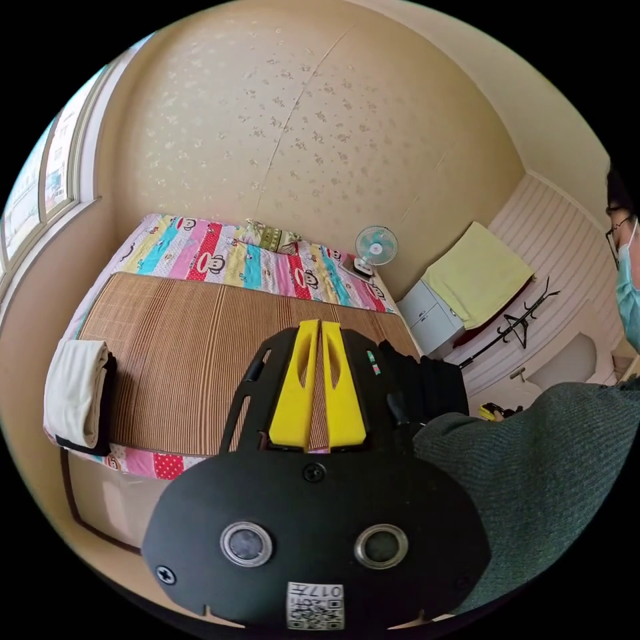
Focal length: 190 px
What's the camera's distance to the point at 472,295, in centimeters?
Roughly 167.6cm from the viewpoint.
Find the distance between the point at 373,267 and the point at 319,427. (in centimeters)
Just about 161.4cm.
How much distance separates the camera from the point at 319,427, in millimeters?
It's 661mm away.
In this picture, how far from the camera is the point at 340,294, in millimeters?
The depth is 1337mm.
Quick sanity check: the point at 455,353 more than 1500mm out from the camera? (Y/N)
Y.
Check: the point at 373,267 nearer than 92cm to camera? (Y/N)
N.
